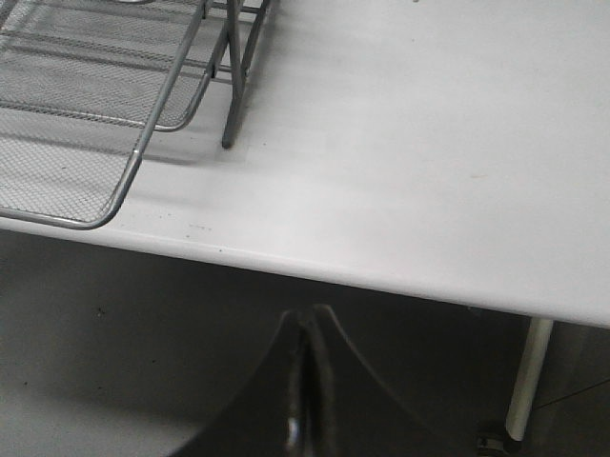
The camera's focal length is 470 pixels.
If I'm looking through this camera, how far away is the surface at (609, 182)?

456 mm

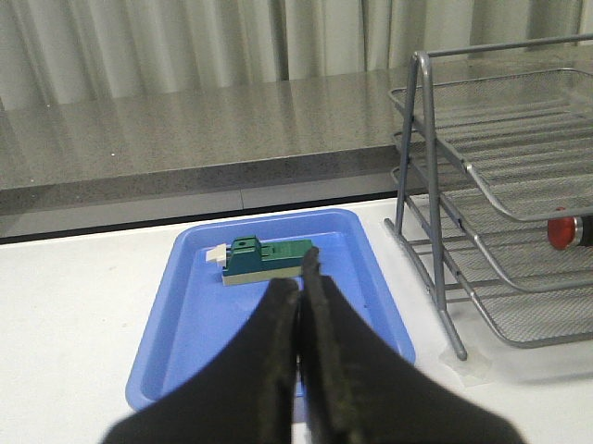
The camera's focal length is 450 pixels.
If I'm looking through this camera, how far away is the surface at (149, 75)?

1298 mm

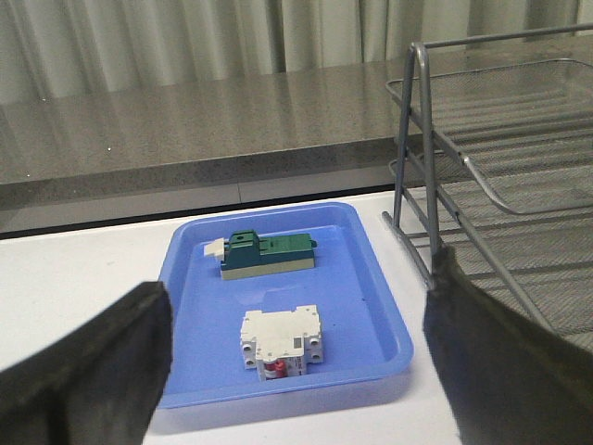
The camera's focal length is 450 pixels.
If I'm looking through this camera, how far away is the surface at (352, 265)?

573 mm

